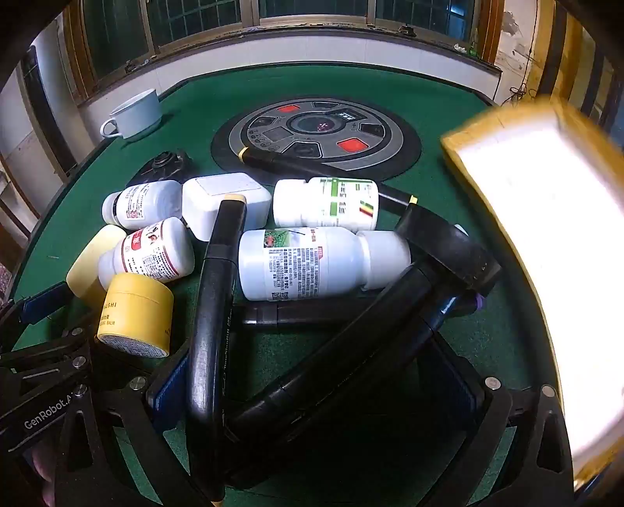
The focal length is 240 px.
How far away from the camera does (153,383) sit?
65 millimetres

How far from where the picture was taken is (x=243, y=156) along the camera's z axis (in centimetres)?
17.5

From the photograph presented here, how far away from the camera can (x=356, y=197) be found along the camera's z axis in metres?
0.124

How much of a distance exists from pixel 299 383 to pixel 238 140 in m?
0.231

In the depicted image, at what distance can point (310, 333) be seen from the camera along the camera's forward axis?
0.375 ft

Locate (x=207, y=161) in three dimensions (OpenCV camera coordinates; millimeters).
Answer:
(-102, -99, 201)

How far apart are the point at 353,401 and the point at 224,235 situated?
0.282 feet

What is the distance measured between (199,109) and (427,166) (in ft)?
1.136

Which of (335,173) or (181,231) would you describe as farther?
(335,173)

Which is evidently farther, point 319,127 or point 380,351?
point 319,127

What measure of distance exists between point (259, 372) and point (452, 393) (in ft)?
0.281

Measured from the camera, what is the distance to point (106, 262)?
0.103 m

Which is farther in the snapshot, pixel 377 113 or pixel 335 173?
pixel 377 113

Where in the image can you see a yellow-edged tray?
(546,218)

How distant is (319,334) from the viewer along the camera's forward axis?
114 mm

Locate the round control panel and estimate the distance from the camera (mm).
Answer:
(316, 135), 215 mm

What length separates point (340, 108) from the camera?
260 millimetres

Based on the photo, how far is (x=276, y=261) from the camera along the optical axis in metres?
0.100

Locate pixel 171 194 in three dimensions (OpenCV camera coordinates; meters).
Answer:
(-0.092, -0.045, 0.133)
